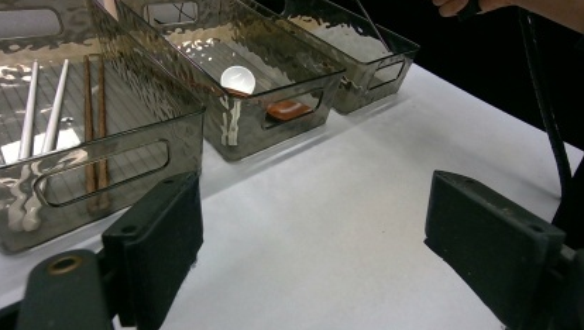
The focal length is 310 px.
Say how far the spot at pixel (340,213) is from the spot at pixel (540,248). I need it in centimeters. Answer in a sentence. The spot at pixel (340,213) and the spot at pixel (540,248) are 22.9 centimeters apart.
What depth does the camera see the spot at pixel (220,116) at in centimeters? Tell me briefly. The spot at pixel (220,116) sits 28.0 centimeters from the camera.
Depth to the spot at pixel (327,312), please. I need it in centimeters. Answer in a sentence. The spot at pixel (327,312) is at a depth of 22.1 centimeters.
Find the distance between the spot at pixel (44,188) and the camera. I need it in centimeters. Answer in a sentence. The z-distance from the camera to the spot at pixel (44,188) is 23.9 centimeters.
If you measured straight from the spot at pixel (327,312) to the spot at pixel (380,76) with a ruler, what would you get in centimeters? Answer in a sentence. The distance of the spot at pixel (327,312) from the spot at pixel (380,76) is about 31.3 centimeters.
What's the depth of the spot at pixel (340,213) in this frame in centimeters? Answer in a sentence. The estimated depth of the spot at pixel (340,213) from the camera is 29.1 centimeters.
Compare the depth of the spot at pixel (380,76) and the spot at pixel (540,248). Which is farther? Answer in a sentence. Of the spot at pixel (380,76) and the spot at pixel (540,248), the one sitting further away is the spot at pixel (380,76).
